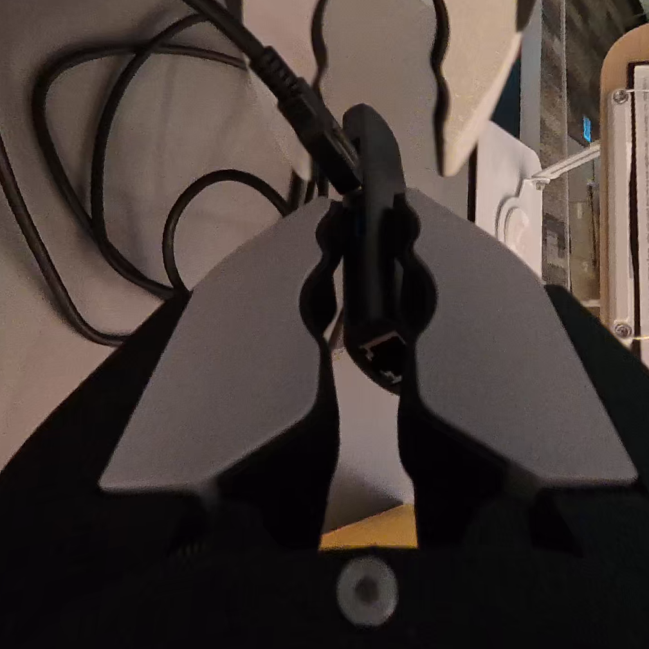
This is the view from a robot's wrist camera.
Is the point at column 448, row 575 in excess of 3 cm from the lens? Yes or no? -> Yes.
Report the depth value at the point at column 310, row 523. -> Roughly 34.1 cm.
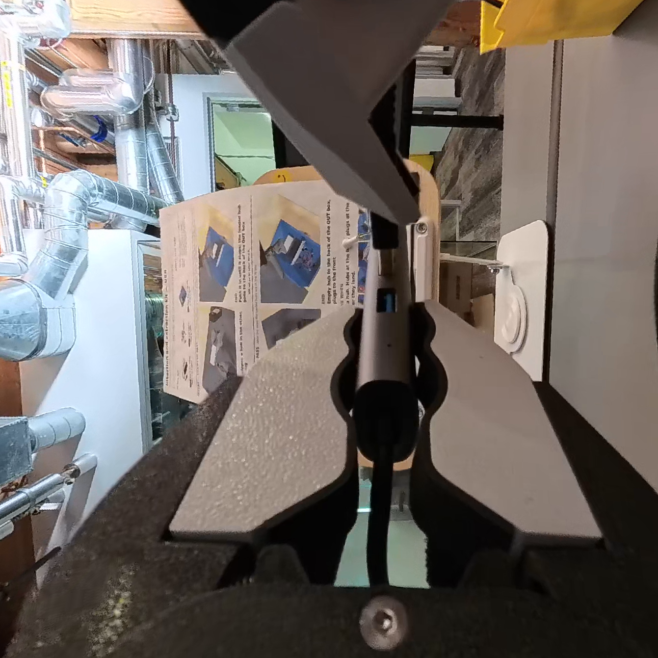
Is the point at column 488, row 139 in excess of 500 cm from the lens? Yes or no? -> No.
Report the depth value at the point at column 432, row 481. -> Roughly 6.9 cm.
